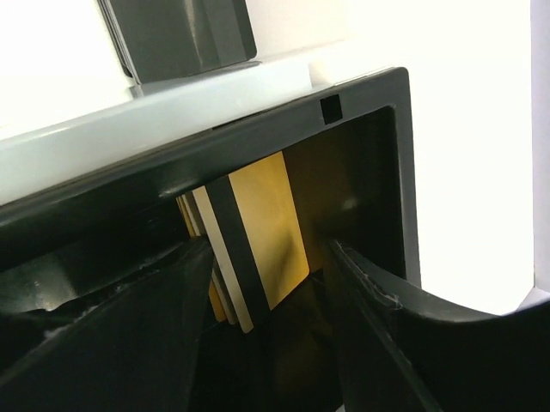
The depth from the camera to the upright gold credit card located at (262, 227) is 16.6 cm.
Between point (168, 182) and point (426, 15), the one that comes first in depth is point (168, 182).
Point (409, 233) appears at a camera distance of 13.4 cm.
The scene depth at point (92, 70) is 12.4 cm.
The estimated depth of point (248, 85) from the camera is 8.3 cm.
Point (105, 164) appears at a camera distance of 7.1 cm.
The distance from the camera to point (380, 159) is 12.4 cm.
